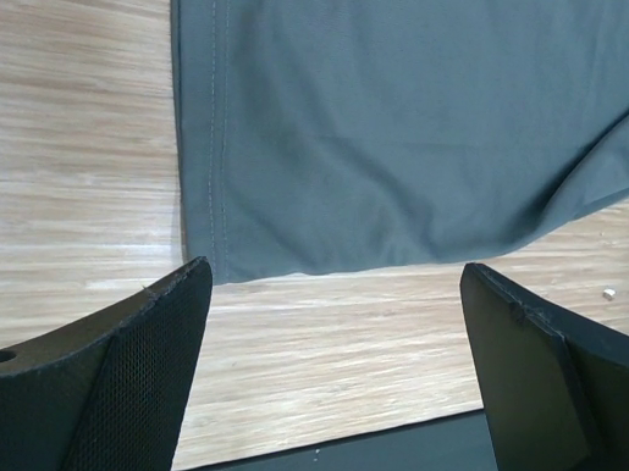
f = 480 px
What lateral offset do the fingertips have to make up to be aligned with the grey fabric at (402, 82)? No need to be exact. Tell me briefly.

About 0.03 m right, I think.

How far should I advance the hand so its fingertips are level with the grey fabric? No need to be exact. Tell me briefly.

0.14 m forward.

